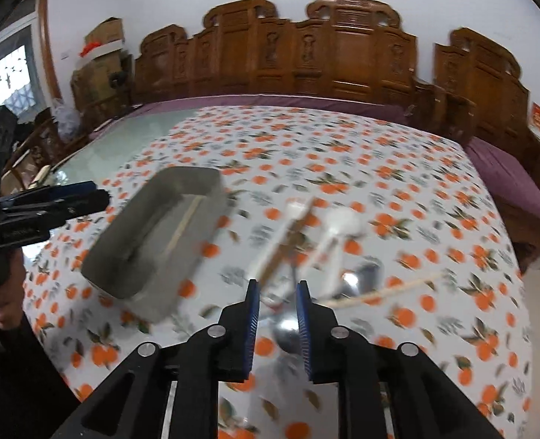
Along the camera's viewing axis, the point at column 309, row 36 is 97.5 centimetres out.
Of the point at column 192, row 98 and the point at column 386, row 180, the one nearer the lens is the point at column 386, row 180.
The range from the camera to the point at column 104, row 151 is 61.6 centimetres.
The depth of the point at column 85, row 242 is 30.6 centimetres.
The point at column 389, row 281 appears at a camera distance of 22.3 centimetres.
The depth of the point at column 108, row 360 is 17.0 centimetres.
Measured in 3D, the distance from the point at column 389, row 281 to the point at column 309, row 36 is 134.0 centimetres.
